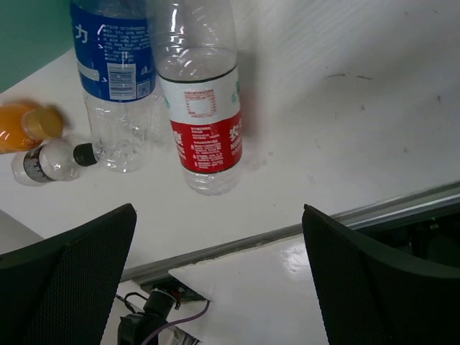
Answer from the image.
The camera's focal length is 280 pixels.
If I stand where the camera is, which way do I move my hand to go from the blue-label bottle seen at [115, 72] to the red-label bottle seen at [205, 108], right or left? right
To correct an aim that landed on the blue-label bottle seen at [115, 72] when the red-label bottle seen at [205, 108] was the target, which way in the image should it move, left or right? right
